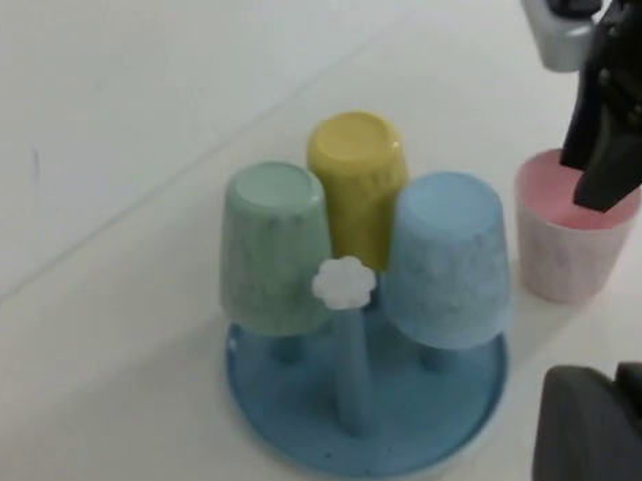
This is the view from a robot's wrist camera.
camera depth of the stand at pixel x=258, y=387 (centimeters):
56
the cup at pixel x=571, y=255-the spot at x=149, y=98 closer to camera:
cup at pixel x=571, y=255
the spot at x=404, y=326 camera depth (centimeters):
51
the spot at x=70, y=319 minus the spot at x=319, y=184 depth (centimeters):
14
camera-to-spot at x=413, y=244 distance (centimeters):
47
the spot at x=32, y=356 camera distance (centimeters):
60
